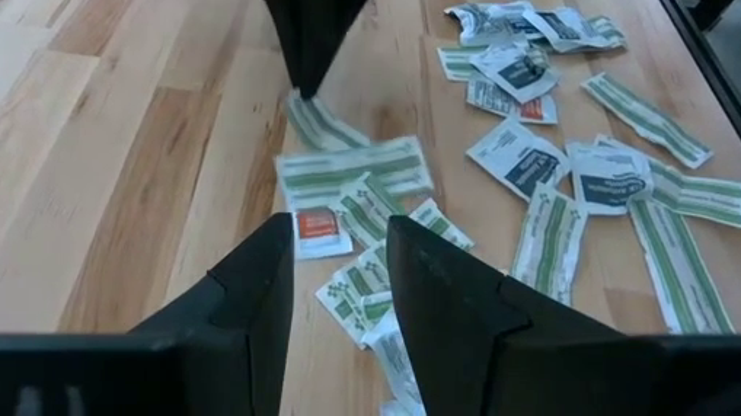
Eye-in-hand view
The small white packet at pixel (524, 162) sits 29 cm from the camera.
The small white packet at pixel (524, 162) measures 5 cm across.
